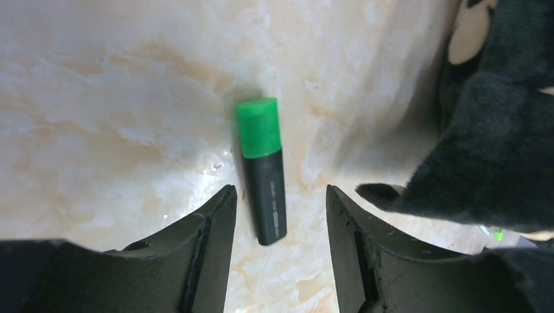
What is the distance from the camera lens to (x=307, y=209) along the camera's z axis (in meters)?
0.23

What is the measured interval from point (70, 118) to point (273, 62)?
112mm

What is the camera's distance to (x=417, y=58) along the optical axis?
0.861 ft

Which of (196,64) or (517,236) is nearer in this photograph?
(196,64)

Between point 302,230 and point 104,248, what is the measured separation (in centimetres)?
14.3

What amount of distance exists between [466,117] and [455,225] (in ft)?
1.00

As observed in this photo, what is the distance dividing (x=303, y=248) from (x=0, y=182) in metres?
0.20

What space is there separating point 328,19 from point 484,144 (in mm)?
143

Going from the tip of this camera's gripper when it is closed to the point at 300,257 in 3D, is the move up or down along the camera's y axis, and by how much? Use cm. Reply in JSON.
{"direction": "down", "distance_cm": 7.0}

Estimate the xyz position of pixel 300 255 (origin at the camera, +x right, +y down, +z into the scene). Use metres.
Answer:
(0.016, 0.087, 0.247)

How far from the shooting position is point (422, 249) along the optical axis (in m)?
0.07

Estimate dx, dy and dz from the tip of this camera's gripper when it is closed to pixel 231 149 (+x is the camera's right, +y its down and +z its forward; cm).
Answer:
(-3.2, -2.4, 2.9)

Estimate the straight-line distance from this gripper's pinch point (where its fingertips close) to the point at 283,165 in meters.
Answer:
0.06

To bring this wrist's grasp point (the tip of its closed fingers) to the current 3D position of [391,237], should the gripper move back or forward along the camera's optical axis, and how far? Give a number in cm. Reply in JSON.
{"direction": "back", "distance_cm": 6.7}

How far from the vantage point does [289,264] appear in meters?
0.24

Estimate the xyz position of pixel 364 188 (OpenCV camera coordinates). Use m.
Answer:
(0.064, 0.024, 0.216)

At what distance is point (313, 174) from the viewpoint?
0.23 meters

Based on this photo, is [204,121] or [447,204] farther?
[447,204]

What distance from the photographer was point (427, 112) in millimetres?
299

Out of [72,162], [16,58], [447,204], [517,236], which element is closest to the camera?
[16,58]

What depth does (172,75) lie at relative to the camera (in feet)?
0.48

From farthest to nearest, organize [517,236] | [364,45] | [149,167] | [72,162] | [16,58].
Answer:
[517,236] → [364,45] → [149,167] → [72,162] → [16,58]

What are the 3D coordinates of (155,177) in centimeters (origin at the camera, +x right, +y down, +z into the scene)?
(-7.0, 1.2, 15.6)

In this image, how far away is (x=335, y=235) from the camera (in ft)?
0.40

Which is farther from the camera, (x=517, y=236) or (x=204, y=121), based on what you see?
(x=517, y=236)

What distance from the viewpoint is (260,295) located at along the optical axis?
0.762ft

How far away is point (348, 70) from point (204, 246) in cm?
17.7
